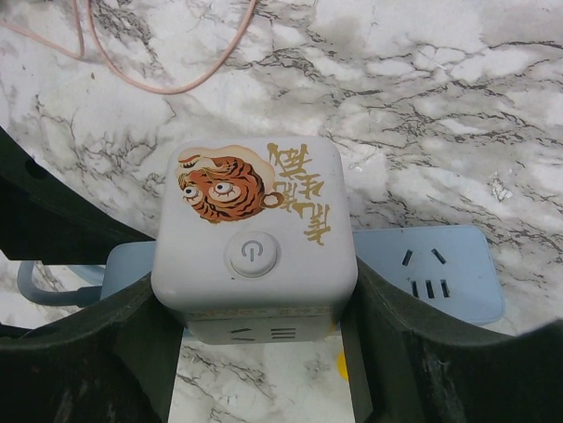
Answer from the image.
Please compute the straight-line distance between the surface at x=437, y=50 and the surface at x=309, y=31. No need to be exact. Answer: 7cm.
Which of the surface at x=506, y=117 or the surface at x=12, y=413 is the shorter distance from the camera? Answer: The surface at x=12, y=413.
camera-to-surface at x=257, y=385 minus camera-to-surface at x=437, y=50? No need to be exact. Answer: 5cm.
What distance separates the surface at x=511, y=218 from the camera? No need to be exact. Answer: 18cm.
Estimate how far the surface at x=511, y=218 lies from the surface at x=506, y=117 in the physical scene. No need to be exact. Answer: 5cm.
Need depth of the surface at x=309, y=31 from the camera. No need to be exact. Answer: 22cm.
